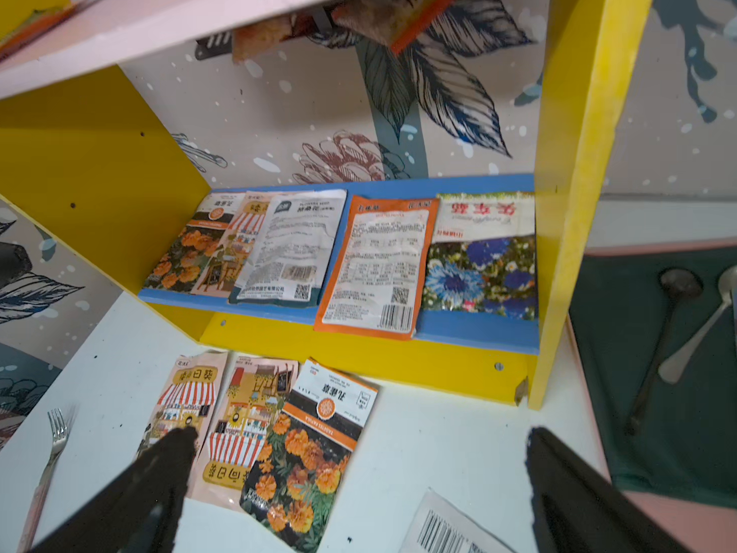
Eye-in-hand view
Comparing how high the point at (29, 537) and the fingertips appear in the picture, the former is lower.
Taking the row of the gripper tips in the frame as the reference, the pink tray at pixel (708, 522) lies below it.
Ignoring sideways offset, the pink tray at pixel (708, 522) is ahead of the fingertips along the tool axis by 98 millimetres.
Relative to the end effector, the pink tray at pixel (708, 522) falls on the right.
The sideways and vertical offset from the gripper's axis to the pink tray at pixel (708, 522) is 293 millimetres right and 228 millimetres down.
